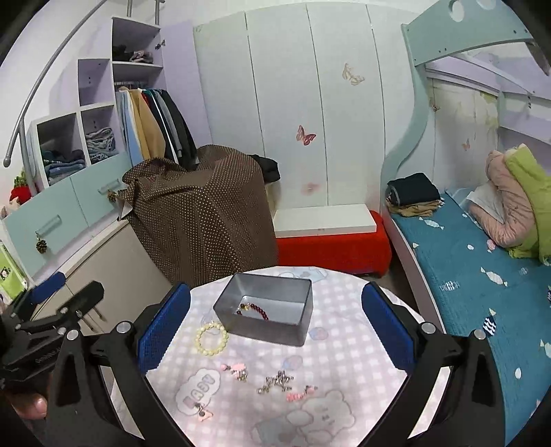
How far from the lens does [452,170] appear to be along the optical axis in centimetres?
110.3

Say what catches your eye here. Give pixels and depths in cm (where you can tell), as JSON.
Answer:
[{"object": "bed", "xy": [465, 268]}, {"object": "metal box", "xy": [269, 316]}, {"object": "counter", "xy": [344, 351], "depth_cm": 27.2}, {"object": "pale bead bracelet", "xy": [212, 338]}]

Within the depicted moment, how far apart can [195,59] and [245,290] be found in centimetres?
142.7

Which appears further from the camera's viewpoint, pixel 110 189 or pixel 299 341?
pixel 110 189

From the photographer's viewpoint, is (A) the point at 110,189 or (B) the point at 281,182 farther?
(B) the point at 281,182

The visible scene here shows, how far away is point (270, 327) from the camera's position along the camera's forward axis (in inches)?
11.14

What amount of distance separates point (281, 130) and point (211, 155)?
0.465 metres

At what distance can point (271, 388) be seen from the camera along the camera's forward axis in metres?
0.236

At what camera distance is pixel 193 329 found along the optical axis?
351mm

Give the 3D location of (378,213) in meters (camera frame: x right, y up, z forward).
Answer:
(0.742, 0.080, 1.396)

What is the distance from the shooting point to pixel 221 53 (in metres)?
1.022

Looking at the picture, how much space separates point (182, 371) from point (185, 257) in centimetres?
65.8

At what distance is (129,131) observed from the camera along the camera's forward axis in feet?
2.645

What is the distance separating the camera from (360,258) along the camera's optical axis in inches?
46.87

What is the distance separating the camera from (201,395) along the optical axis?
0.229m

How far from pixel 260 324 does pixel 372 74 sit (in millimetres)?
1398

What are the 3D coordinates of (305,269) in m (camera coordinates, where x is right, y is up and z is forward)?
(0.067, -0.100, 0.461)

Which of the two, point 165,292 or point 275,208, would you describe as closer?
point 165,292
